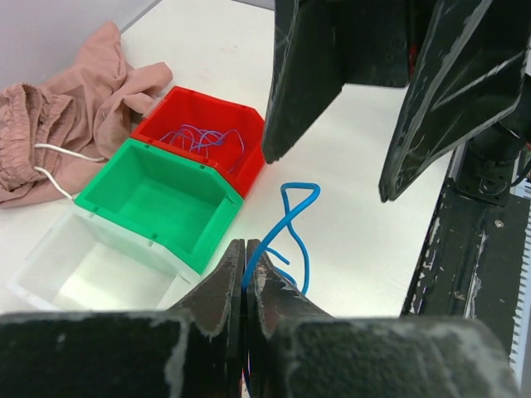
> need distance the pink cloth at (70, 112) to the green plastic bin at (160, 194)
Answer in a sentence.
The direct distance between the pink cloth at (70, 112) and the green plastic bin at (160, 194) works out to 21.0 cm.
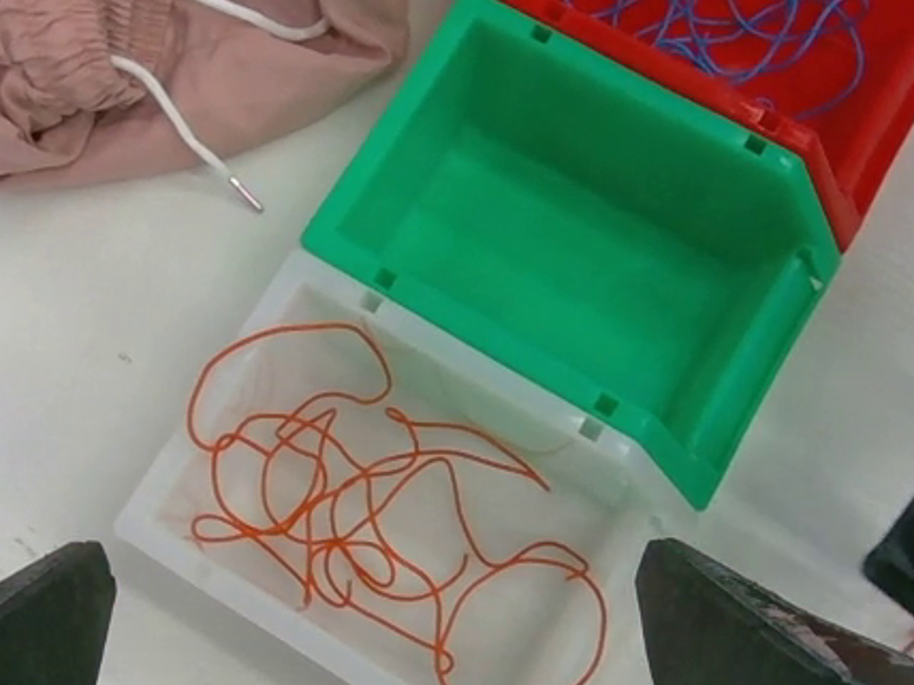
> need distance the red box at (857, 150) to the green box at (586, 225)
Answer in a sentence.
The direct distance between the red box at (857, 150) and the green box at (586, 225) works out to 11.0 cm.
